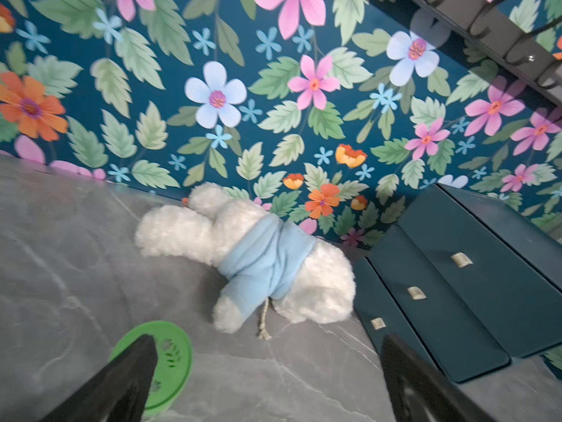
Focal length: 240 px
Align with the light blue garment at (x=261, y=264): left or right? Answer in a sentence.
Aligning the TCP with the light blue garment requires a shift to the left.
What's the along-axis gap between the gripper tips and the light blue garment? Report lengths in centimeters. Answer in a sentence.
Counting only the direction the gripper points, the light blue garment is ahead of the jaw tips by 17.6 cm.
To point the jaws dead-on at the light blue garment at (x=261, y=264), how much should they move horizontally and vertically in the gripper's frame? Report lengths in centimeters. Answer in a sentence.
It's 1.5 cm left and 10.2 cm down in the gripper's frame.
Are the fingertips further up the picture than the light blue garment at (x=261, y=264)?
No.
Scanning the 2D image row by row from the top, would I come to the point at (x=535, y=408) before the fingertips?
No.
